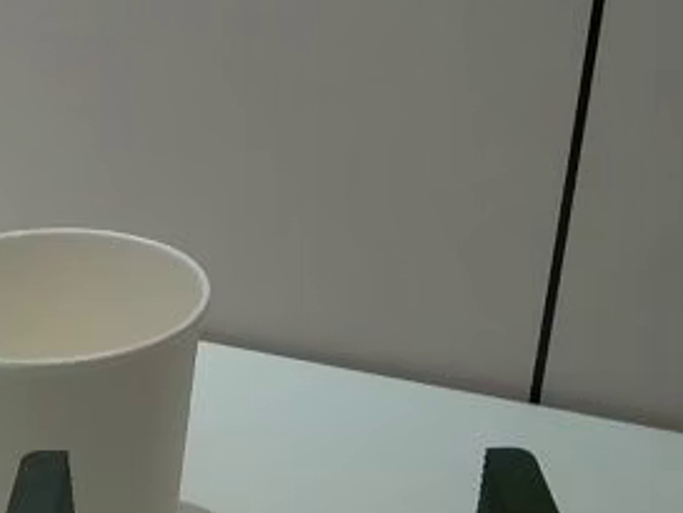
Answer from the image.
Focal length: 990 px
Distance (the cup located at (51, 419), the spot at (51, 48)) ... 0.260 metres
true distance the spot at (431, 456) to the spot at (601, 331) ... 0.093 metres
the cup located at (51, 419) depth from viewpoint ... 0.234 metres
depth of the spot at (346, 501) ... 0.373 metres
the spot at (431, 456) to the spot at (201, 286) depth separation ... 0.137 metres
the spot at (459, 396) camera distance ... 0.454 metres
